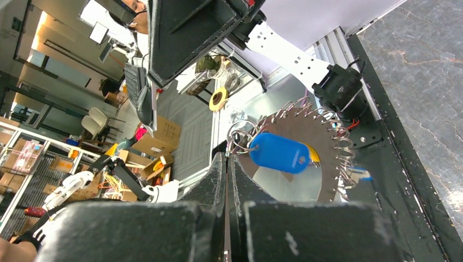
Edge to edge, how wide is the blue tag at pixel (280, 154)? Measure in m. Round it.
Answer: 0.02m.
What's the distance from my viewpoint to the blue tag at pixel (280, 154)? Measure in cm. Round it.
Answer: 16cm.
